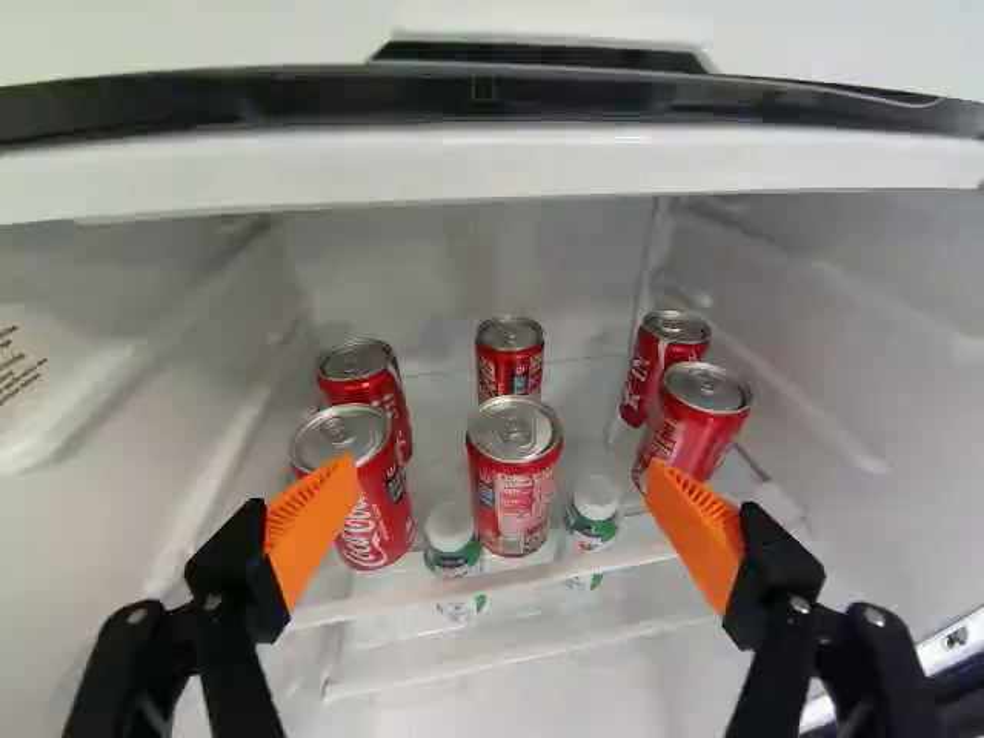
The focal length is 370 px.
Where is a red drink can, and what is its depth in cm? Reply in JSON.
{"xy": [508, 342], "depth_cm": 28.5}
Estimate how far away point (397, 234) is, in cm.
36.2
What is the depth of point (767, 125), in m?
0.109
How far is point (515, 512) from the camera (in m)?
0.219
